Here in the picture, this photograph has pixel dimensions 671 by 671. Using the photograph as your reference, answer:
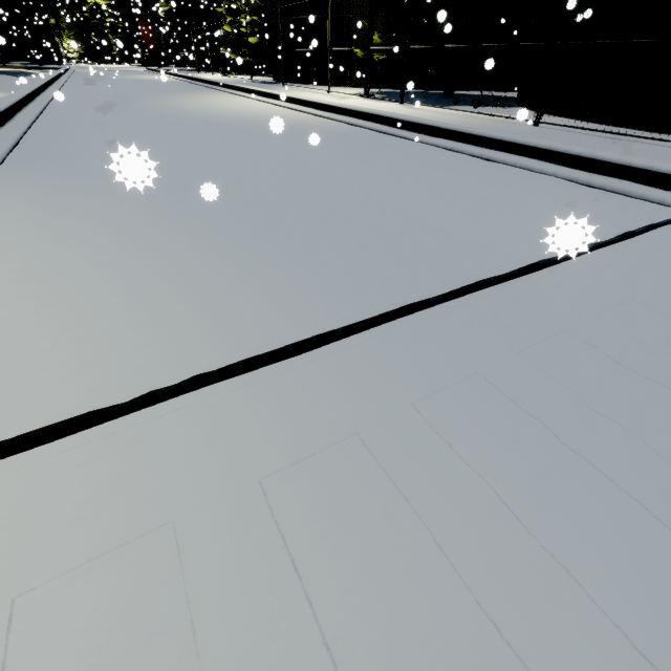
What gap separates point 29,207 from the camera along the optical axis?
327 cm

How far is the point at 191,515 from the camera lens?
1093 mm

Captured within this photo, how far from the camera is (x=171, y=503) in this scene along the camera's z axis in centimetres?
112

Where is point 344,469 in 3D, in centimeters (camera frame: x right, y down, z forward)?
(3, 49, 124)

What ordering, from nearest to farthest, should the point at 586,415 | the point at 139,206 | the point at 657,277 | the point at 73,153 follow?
the point at 586,415 < the point at 657,277 < the point at 139,206 < the point at 73,153

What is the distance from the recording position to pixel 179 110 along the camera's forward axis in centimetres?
972

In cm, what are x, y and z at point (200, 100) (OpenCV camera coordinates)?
(-496, -866, 1234)

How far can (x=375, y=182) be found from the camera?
422cm

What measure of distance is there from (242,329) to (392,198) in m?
2.64

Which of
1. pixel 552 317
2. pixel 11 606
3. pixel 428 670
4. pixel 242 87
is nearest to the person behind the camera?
pixel 428 670

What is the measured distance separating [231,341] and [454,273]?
5.27 feet

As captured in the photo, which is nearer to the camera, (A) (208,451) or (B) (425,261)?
(A) (208,451)

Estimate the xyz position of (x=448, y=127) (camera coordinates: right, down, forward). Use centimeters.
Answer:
(211, -389, 628)

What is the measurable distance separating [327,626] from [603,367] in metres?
1.70

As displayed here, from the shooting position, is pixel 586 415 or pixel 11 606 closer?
pixel 11 606

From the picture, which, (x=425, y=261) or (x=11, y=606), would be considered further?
(x=425, y=261)

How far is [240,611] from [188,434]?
638 millimetres

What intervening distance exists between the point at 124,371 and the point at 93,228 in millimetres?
2025

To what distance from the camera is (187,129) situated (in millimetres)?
7141

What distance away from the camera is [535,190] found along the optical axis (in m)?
4.10

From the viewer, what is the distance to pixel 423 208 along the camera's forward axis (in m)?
3.49

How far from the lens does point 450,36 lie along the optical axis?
11.4 metres

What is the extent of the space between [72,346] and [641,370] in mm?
2879
